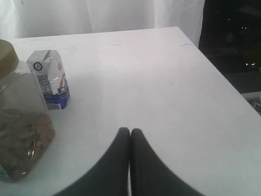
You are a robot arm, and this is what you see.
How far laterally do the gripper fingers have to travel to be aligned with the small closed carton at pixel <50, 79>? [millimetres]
left by 133 mm
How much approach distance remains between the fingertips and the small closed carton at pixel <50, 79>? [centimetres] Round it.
23 cm
